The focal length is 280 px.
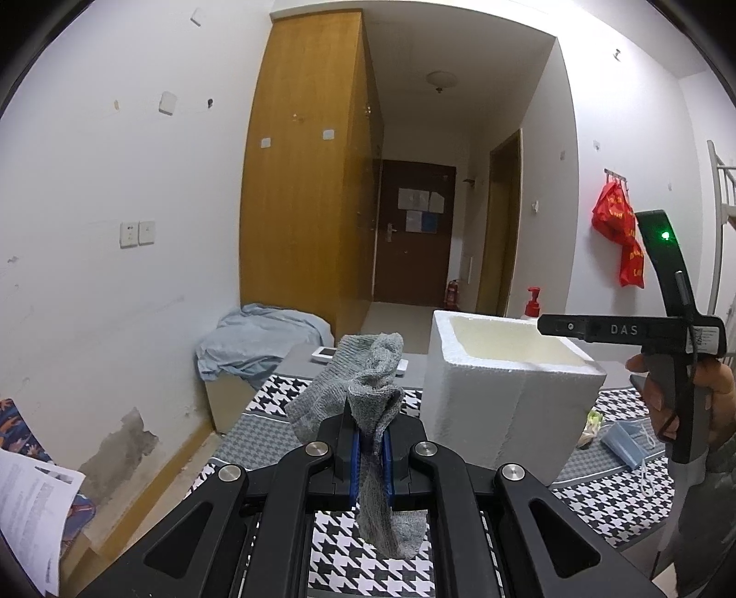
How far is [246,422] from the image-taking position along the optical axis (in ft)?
1.188

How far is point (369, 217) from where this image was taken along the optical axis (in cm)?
283.4

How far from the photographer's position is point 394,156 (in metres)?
3.493

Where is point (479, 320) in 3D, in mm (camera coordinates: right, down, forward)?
(150, 0, 368)

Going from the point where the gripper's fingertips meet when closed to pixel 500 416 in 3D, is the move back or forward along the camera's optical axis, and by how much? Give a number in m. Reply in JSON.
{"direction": "forward", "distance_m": 0.101}

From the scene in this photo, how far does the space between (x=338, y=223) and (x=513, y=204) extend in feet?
5.552

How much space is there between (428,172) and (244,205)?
2.972 meters

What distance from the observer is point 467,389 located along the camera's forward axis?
230 mm

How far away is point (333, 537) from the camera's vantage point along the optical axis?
210 millimetres

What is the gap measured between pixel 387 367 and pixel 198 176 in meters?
1.330

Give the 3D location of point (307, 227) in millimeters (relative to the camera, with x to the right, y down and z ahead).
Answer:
(-333, -494, 1416)

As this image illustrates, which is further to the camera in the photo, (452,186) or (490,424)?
(452,186)

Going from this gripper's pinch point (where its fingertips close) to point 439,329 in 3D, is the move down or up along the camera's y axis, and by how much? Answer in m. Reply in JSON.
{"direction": "up", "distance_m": 0.025}

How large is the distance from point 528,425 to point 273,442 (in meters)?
0.305

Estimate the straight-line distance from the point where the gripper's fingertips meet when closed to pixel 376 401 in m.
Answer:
0.041

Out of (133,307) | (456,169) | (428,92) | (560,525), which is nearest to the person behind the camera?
(560,525)

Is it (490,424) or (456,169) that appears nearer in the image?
(490,424)

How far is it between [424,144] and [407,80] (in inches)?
58.11

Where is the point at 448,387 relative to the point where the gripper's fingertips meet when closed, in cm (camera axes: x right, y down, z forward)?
(6.7, 2.2, 10.2)

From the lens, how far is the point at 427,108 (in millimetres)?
2630

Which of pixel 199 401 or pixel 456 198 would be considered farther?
pixel 456 198

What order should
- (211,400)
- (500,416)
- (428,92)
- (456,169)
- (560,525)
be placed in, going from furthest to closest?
(456,169) > (428,92) > (211,400) > (500,416) > (560,525)

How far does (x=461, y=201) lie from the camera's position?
141.39 inches

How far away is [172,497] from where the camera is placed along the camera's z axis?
2.649 feet

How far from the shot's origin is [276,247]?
1.461m

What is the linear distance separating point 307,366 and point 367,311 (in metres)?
3.078

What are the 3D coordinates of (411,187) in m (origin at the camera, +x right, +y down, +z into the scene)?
(0.575, -1.845, 3.614)
